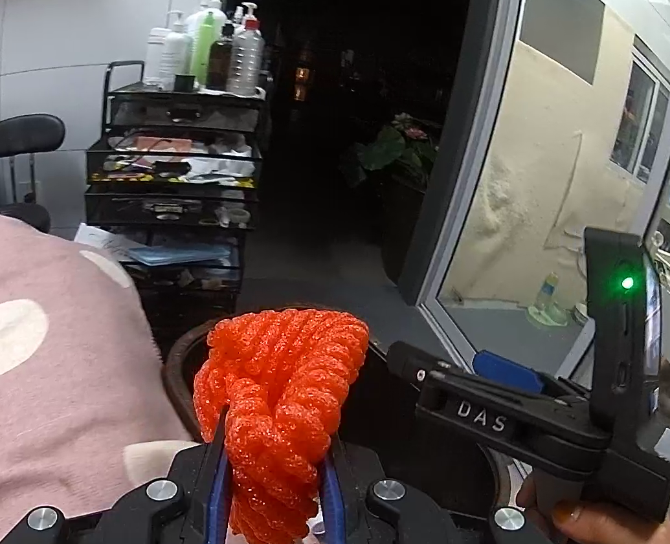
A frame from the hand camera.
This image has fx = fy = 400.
I want to know how far the surface at column 590, row 468 is from the camera. [millimetres] Number only. Answer: 117
Does the surface at column 331, row 462 lie beyond 200 mm of the camera? Answer: no
Give me the depth of the surface at column 2, row 47. [millimetres] Number only. Answer: 817
